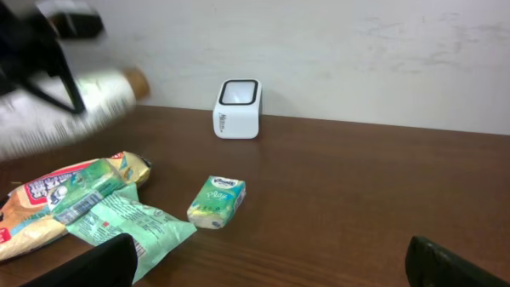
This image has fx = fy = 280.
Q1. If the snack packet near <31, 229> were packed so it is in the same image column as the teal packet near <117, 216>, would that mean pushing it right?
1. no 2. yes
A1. 2

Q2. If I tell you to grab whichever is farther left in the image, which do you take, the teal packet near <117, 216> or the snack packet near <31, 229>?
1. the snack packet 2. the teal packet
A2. 1

